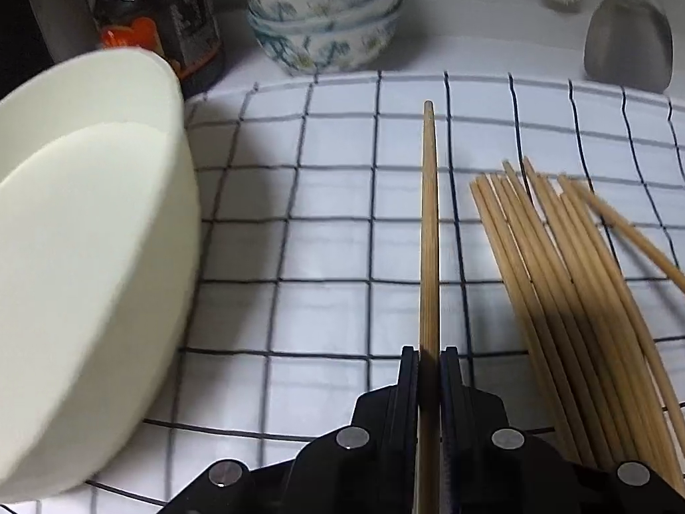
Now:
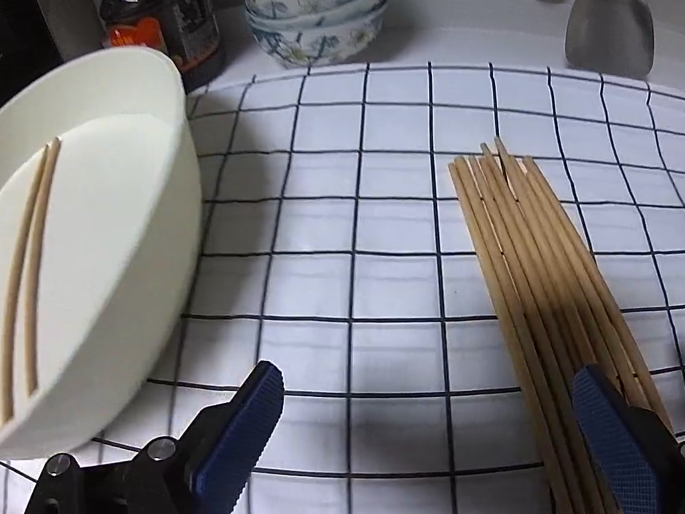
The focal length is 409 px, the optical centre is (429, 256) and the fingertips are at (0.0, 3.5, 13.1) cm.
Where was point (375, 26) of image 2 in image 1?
[388, 33]
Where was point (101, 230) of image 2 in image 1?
[90, 249]
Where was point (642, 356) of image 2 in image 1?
[672, 387]
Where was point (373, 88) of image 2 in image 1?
[386, 98]
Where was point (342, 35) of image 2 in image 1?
[353, 41]
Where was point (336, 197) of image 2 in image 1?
[348, 218]
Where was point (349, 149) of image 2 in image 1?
[361, 165]
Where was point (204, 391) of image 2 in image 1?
[205, 435]
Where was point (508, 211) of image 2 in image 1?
[535, 235]
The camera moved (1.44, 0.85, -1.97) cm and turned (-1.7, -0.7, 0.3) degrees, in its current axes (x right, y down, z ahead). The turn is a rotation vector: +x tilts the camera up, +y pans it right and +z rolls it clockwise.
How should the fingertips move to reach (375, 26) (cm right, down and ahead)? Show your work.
Match in image 1: (388, 33)
Lens distortion: too large to triangulate
Depth by eye ≈ 28.2 cm
Right of the camera ≈ -4.2 cm
Down from the camera ≈ -17.9 cm
Offset = (right, down, depth) - fingertips = (-4.2, -17.9, 28.2) - (0.0, 3.5, 13.1) = (-4.2, -21.4, 15.1) cm
Between the fingers? no
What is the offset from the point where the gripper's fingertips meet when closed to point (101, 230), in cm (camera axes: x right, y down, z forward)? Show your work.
Match in image 1: (90, 249)
Lens distortion: too large to triangulate
Depth by eye ≈ 19.1 cm
Right of the camera ≈ -20.1 cm
Down from the camera ≈ -1.6 cm
Offset = (right, down, depth) - fingertips = (-20.1, -1.6, 19.1) - (0.0, 3.5, 13.1) = (-20.1, -5.1, 6.0) cm
Between the fingers? no
